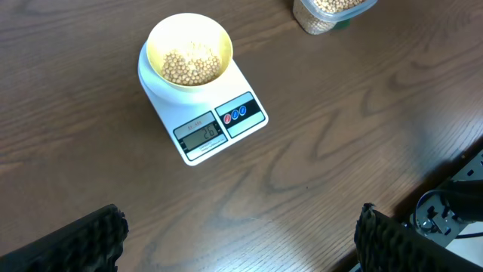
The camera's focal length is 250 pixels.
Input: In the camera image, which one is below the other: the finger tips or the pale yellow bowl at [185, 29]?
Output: The finger tips appear below the pale yellow bowl at [185, 29] in the camera image.
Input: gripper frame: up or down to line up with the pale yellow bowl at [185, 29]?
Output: In the gripper's own frame, the vertical direction toward the pale yellow bowl at [185, 29] is up.
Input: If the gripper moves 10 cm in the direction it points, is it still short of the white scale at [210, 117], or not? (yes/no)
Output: Yes.
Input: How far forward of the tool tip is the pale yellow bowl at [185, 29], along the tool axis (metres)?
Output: 0.331 m.
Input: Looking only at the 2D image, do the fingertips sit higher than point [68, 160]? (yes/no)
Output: No.
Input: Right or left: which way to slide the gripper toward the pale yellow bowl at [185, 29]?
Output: Left for the pale yellow bowl at [185, 29].
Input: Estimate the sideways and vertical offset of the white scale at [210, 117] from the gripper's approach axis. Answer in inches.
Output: The in-plane displacement from the gripper axis to the white scale at [210, 117] amounts to 2.0 in left and 2.8 in down.
